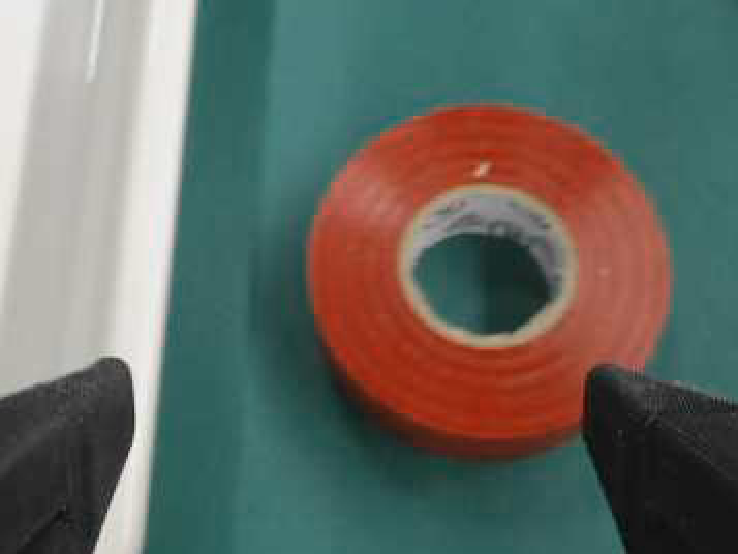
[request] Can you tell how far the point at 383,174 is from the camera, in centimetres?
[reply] about 27.7 centimetres
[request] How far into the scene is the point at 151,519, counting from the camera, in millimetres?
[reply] about 264 millimetres
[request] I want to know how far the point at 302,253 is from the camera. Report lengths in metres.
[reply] about 0.289 metres
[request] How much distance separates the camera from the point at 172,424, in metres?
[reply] about 0.272 metres
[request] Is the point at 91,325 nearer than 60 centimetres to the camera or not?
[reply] yep
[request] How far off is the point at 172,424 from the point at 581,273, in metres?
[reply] about 0.090 metres
